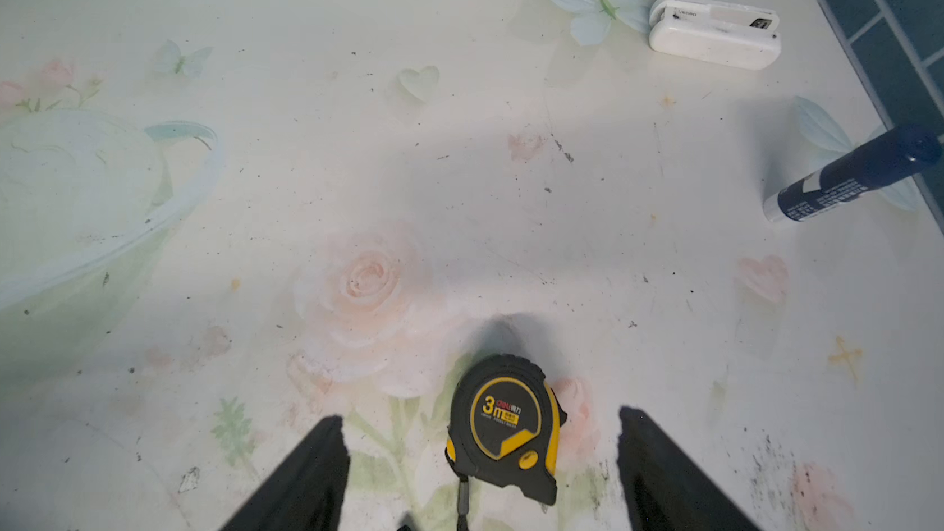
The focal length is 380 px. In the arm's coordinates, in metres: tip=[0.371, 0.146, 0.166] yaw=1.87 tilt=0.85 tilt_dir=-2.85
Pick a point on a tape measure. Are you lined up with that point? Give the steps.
Tape measure: pixel (507, 416)
Going straight down, the gripper lands at: (470, 401)
Offset right in the picture ≈ 0.020 m
Offset up in the picture ≈ -0.006 m
Picture right, in the arm's axes = (cos(yaw), sin(yaw)) = (cos(1.87), sin(1.87)) = (-0.295, 0.956)
Picture up, in the arm's axes = (-sin(yaw), cos(yaw)) = (-0.956, -0.295)
Move = offset right × picture right + offset up × picture up = 0.020 × (-0.295, 0.956) + (-0.006) × (-0.956, -0.295) = (0.000, 0.021) m
Goal = tip + move = (0.371, 0.146) + (0.000, 0.021) = (0.371, 0.167) m
Distance to move = √(0.000² + 0.021²) = 0.021 m
Lined up (within 0.02 m)? 0.021 ≥ 0.02, so no
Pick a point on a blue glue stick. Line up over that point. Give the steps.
Blue glue stick: pixel (903, 151)
Going straight down, the gripper lands at: (470, 401)
Offset right in the picture ≈ 0.234 m
Offset up in the picture ≈ 0.122 m
Picture right, in the arm's axes = (cos(yaw), sin(yaw)) = (cos(1.87), sin(1.87)) = (-0.295, 0.956)
Picture up, in the arm's axes = (-sin(yaw), cos(yaw)) = (-0.956, -0.295)
Move = offset right × picture right + offset up × picture up = 0.234 × (-0.295, 0.956) + 0.122 × (-0.956, -0.295) = (-0.186, 0.188) m
Goal = tip + move = (0.371, 0.146) + (-0.186, 0.188) = (0.185, 0.334) m
Distance to move = √((-0.186)² + 0.188²) = 0.264 m
Lined up to begin with (within 0.02 m)? 0.264 ≥ 0.02, so no
